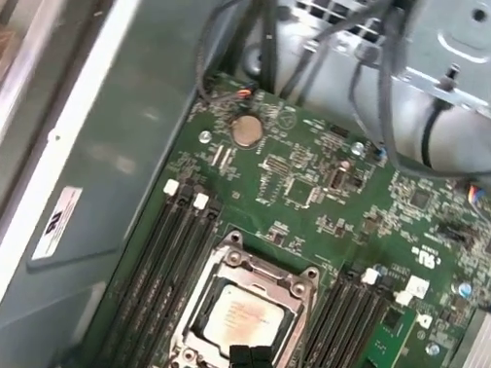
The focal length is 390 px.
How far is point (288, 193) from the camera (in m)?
0.255
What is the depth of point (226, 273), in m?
0.248
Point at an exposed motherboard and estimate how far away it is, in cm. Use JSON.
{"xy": [282, 239], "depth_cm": 25.4}
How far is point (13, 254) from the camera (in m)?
0.108
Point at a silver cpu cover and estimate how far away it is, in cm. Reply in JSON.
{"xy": [245, 302], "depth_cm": 24.6}
